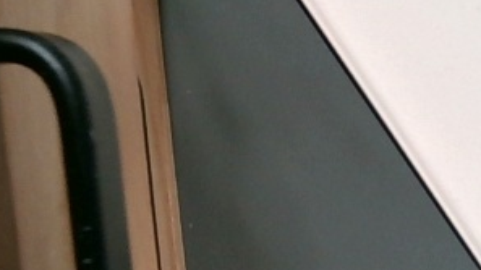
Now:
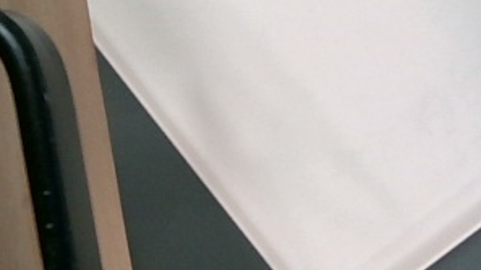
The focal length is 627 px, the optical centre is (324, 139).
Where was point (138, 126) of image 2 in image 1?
[339, 94]
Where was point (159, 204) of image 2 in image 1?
[354, 174]
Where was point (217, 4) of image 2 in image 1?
out of view
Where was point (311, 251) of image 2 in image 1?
out of view
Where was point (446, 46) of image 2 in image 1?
out of view
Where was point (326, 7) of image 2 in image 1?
out of view
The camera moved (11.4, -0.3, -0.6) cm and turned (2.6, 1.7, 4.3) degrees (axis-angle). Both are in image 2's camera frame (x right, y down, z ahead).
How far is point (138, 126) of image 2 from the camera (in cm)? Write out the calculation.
Same point in image 1: (339, 94)
Lens distortion: small
Corrected for the turn = (339, 94) rotated by (-2.6, -1.7, -4.3) degrees = (318, 122)
Shift in x = 318 - 138 = 180 px
Pixels from centre = 318 - 324 = -6 px
Depth = (focal length * move right - pixels from centre * move ahead) / shift = (627 * 11.4 - (-6) * (-0.6)) / 180 = (7147.8 - 3.6) / 180 = 7144.2 / 180 = 39.7 cm
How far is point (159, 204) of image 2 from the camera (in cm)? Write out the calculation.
Same point in image 1: (354, 174)
Lens distortion: small
Corrected for the turn = (354, 174) rotated by (-2.6, -1.7, -4.3) degrees = (339, 201)
Shift in x = 339 - 159 = 180 px
Pixels from centre = 339 - 324 = 15 px
Depth = (focal length * move right - pixels from centre * move ahead) / shift = (627 * 11.4 - 15 * (-0.6)) / 180 = (7147.8 - (-9)) / 180 = 7156.8 / 180 = 39.8 cm
